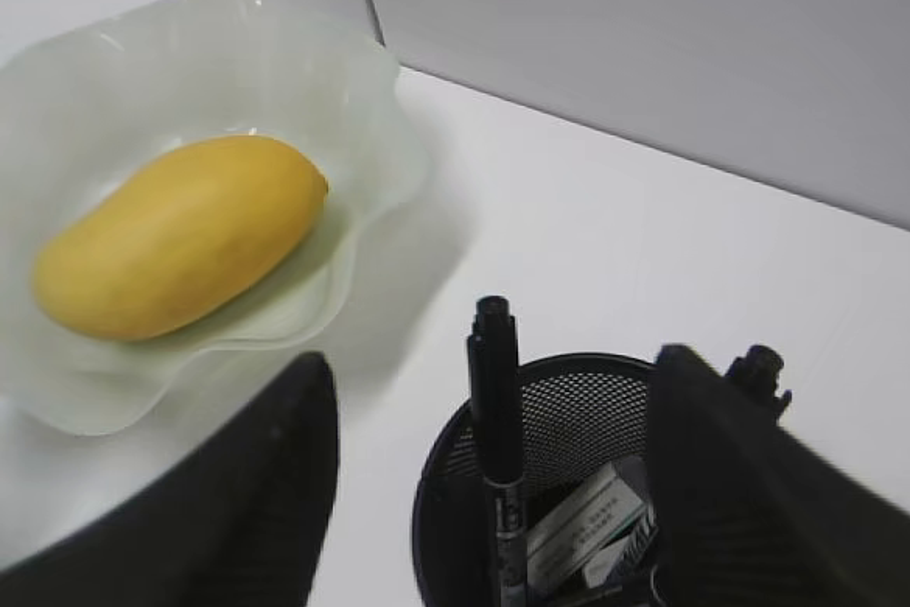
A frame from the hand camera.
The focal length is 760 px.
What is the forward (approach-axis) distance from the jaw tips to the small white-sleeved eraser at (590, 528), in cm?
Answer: 6.2
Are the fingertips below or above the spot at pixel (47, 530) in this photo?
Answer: above
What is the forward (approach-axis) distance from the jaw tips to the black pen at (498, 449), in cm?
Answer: 1.9
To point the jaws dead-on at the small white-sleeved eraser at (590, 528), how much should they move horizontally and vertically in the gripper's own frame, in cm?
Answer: right 2.8, down 8.6
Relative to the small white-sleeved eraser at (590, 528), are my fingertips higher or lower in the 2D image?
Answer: higher
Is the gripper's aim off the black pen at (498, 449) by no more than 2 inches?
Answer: yes
